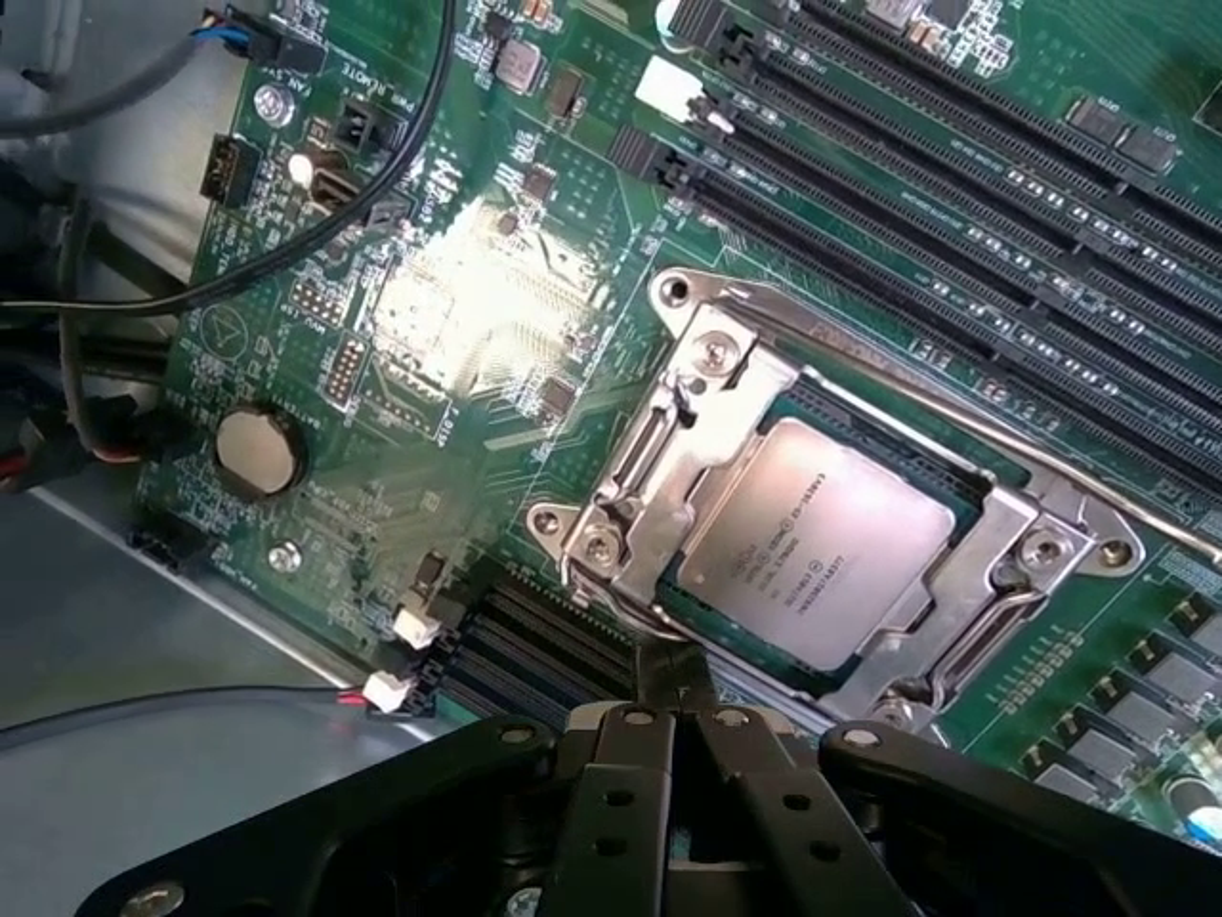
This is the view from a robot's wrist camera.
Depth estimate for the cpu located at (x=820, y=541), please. about 14.3 cm
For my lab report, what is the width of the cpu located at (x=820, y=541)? about 3.9 cm
